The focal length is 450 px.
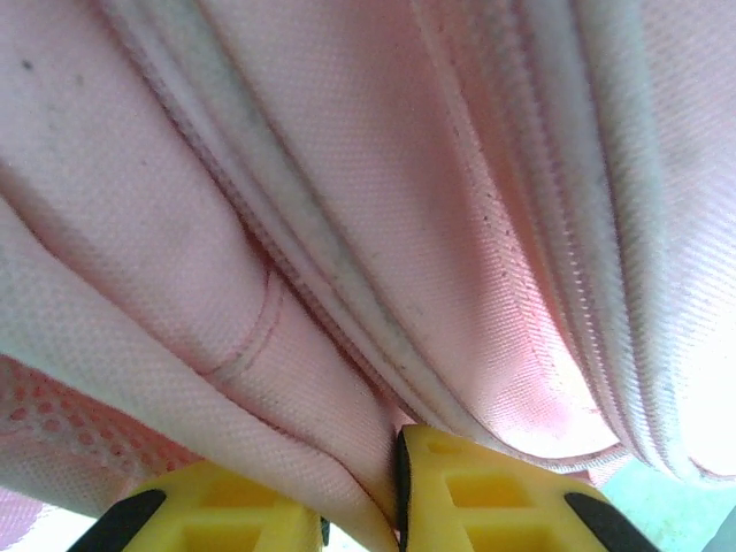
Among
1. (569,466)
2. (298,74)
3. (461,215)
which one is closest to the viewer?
(298,74)

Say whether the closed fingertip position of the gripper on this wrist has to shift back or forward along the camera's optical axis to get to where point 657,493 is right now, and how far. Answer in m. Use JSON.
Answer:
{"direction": "forward", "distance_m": 0.297}

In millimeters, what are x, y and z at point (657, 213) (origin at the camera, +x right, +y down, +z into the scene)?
(41, -9, 62)

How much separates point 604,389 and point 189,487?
0.261 feet

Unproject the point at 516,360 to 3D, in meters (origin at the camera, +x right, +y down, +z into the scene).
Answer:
(0.033, 0.017, 0.095)

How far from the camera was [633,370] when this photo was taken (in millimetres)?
84

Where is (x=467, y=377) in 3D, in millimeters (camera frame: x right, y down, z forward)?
(21, 19, 88)

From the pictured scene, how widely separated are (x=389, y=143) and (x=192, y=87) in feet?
0.087

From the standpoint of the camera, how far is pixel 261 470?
6.1 cm

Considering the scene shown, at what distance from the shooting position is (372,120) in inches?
2.42

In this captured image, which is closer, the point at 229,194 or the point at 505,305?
the point at 229,194

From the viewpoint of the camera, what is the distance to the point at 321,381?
0.071 meters

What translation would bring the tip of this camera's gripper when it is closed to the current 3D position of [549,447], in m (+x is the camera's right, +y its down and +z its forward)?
(0.046, 0.007, 0.018)

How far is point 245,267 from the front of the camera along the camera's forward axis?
6.3cm

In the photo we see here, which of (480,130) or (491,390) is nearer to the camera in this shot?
(480,130)

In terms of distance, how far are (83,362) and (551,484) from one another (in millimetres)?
64

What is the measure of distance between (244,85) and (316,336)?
0.038m

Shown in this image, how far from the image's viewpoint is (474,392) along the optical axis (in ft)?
0.298

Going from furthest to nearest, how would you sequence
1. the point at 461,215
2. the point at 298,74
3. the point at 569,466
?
the point at 569,466 > the point at 461,215 > the point at 298,74

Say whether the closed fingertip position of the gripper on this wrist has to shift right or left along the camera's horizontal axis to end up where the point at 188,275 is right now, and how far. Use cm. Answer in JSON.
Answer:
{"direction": "left", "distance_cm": 2.2}

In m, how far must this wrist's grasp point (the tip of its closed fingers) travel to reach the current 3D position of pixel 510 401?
0.033

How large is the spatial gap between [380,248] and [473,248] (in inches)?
0.82

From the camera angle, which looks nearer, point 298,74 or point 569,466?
point 298,74

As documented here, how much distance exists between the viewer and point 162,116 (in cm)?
5.5

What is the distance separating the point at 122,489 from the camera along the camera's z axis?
0.286 ft

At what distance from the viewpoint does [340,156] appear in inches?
2.37

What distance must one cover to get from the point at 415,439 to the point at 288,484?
0.027 meters
